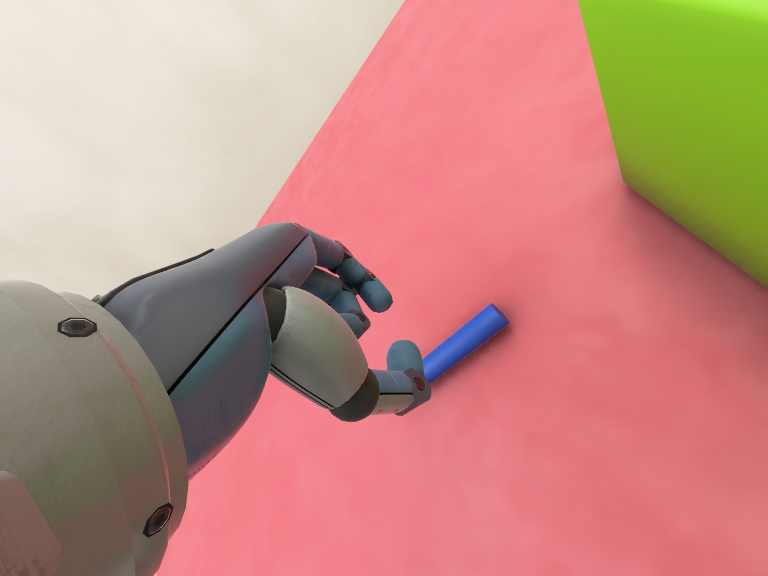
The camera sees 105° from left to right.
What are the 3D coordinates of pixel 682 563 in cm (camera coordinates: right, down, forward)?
(10.8, 10.0, 10.6)

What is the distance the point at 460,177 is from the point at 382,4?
3.775 feet

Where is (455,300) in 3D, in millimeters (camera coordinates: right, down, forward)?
(51, 9, 207)

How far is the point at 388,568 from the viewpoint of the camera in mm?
180

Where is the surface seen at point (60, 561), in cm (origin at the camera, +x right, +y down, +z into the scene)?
(-3.3, 2.8, 3.0)

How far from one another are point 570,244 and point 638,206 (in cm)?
3.4

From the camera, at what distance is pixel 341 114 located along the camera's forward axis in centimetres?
45.4

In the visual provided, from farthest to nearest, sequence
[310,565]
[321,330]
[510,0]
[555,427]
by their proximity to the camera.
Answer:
[510,0] → [310,565] → [555,427] → [321,330]

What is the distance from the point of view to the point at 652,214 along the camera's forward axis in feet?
0.472

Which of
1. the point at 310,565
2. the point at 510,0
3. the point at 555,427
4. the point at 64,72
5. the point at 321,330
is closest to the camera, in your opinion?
the point at 321,330

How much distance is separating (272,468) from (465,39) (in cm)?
47.2

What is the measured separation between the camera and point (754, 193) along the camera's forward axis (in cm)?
8.2

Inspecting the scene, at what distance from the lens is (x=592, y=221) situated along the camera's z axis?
6.36 inches

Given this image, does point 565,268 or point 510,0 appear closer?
point 565,268

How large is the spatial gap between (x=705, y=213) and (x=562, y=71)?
15.6 centimetres

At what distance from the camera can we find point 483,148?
23.3 centimetres

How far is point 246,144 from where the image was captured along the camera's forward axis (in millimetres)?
1132

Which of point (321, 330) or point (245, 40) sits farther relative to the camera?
point (245, 40)

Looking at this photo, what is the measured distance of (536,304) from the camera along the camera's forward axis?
0.552 feet

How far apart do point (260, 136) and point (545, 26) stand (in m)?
1.151

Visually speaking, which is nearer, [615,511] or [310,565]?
[615,511]

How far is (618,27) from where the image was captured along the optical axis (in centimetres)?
8.1

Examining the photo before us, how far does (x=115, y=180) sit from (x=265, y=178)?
0.513 metres
